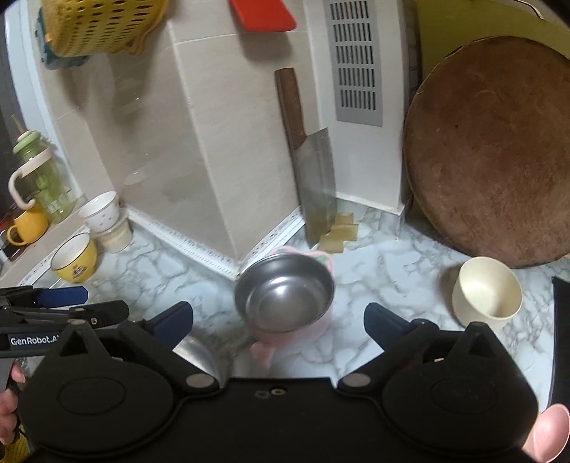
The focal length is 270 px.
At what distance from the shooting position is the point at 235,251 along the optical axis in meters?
0.356

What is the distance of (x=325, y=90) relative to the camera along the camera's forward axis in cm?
37.6

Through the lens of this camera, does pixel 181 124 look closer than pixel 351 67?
Yes

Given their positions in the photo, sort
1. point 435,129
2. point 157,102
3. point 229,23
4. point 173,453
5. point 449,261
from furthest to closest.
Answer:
1. point 449,261
2. point 435,129
3. point 157,102
4. point 229,23
5. point 173,453

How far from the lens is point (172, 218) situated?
1.407 feet

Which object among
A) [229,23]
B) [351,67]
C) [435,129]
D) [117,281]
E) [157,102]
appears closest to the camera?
[229,23]

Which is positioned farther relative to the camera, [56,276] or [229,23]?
[56,276]

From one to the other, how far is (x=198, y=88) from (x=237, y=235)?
192 mm

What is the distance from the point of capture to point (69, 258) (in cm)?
51.2

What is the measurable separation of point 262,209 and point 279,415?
13.28 inches

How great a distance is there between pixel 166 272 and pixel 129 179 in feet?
0.677

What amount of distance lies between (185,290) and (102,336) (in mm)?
389

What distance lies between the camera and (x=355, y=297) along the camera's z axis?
37.9 centimetres

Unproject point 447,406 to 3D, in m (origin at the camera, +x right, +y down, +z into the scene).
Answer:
(0.037, 0.036, 0.041)

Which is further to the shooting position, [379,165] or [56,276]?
[56,276]

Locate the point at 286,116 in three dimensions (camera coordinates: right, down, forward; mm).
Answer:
(8, -169, 328)

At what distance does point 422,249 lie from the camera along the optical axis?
429 mm

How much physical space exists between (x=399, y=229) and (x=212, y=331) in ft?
1.184

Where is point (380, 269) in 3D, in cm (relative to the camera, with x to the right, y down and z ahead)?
(16.5, 4.4, 41.4)

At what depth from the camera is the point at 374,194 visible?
447 mm

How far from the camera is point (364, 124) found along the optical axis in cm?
37.6

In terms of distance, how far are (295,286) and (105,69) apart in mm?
449

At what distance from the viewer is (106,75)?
0.940 feet
